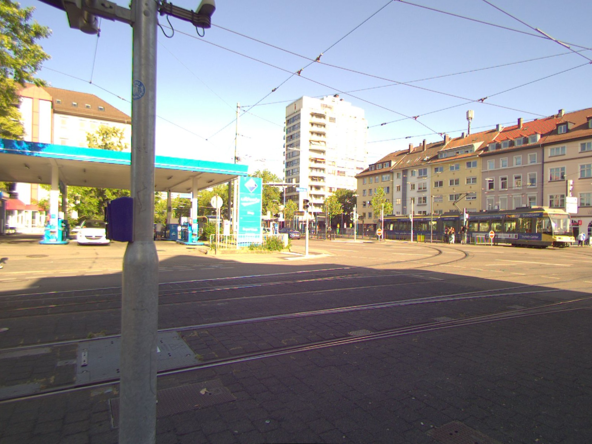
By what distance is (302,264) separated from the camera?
1274 centimetres

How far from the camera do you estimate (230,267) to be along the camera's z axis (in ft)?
39.5

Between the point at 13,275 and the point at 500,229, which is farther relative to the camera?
the point at 500,229

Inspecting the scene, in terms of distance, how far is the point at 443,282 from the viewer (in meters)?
8.72

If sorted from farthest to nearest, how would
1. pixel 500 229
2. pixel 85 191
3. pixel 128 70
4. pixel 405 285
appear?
pixel 85 191
pixel 500 229
pixel 405 285
pixel 128 70

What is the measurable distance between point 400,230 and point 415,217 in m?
3.05

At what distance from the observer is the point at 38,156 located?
20006 millimetres

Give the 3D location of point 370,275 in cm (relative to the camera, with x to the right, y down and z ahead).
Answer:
(205, 141, 1001)

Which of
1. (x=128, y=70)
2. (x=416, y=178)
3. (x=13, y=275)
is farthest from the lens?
(x=416, y=178)

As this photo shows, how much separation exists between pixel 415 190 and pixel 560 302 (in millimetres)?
71893

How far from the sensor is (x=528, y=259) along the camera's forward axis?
1564 centimetres

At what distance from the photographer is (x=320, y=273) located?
10299mm

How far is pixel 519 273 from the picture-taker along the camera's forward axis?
35.9 ft

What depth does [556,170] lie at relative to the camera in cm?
5284

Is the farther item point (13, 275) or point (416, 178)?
point (416, 178)

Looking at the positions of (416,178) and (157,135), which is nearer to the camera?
(157,135)

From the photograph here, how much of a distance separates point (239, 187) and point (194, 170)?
5846 mm

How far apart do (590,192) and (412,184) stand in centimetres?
3118

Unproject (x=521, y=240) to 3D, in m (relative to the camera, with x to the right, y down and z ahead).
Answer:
(19.70, 1.58, 31.65)

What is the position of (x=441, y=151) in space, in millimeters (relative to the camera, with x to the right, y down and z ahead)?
(28368, -13266, 70811)

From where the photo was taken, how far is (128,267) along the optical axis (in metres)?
12.2

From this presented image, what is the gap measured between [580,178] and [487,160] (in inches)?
574

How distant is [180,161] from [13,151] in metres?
8.03
